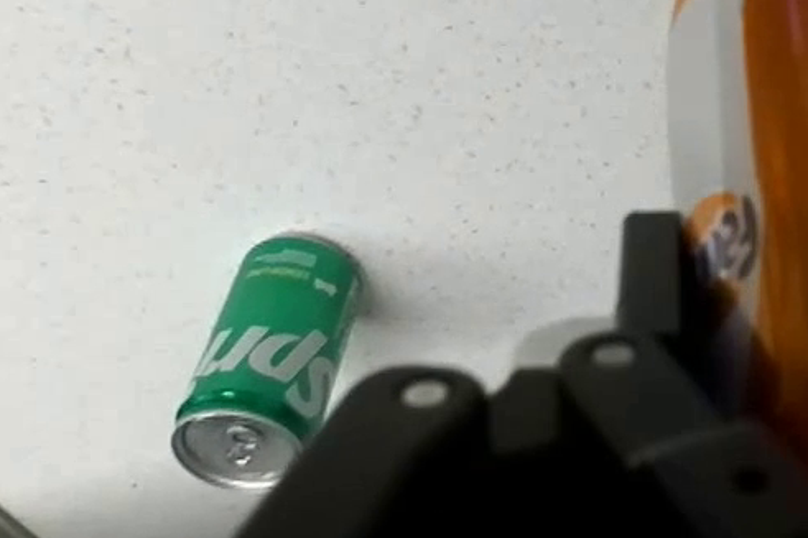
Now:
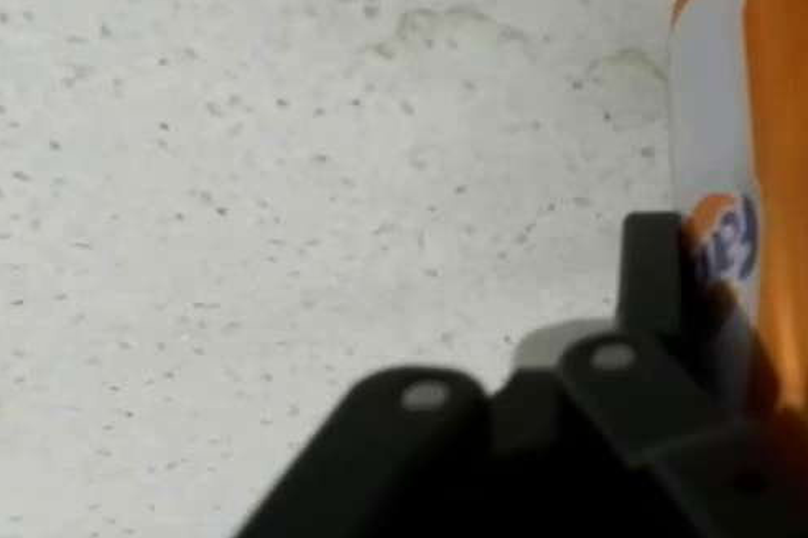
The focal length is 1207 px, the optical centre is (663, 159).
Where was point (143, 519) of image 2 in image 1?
[489, 216]
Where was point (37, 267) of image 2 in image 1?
[468, 0]
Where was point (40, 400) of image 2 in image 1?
[449, 107]
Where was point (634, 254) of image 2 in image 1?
on the gripper
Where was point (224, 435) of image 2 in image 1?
[547, 133]
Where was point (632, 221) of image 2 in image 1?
on the gripper
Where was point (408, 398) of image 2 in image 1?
on the gripper
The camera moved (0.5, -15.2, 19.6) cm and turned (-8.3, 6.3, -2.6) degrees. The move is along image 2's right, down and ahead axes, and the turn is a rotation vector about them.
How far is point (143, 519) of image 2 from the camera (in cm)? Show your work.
In image 1: (489, 216)
Lens distortion: small
Without the rotation = (489, 216) rotated by (8.3, -6.3, 2.6) degrees = (351, 29)
Disparity in y = 29 - 519 = -490 px
Pixels from centre = 29 - 159 = -130 px
Depth = (focal length * move down - pixels from centre * move ahead) / disparity = (1207 * (-15.2) - (-130) * 19.6) / (-490) = (-18346.4 - (-2548)) / (-490) = -15798.4 / (-490) = 32.2 cm
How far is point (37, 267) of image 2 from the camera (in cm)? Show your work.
In image 1: (468, 0)
Lens distortion: small
Without the rotation = (468, 0) rotated by (8.3, -6.3, 2.6) degrees = (332, -201)
Disparity in y = -201 - 267 = -468 px
Pixels from centre = -201 - 159 = -360 px
Depth = (focal length * move down - pixels from centre * move ahead) / disparity = (1207 * (-15.2) - (-360) * 19.6) / (-468) = (-18346.4 - (-7056)) / (-468) = -11290.4 / (-468) = 24.1 cm
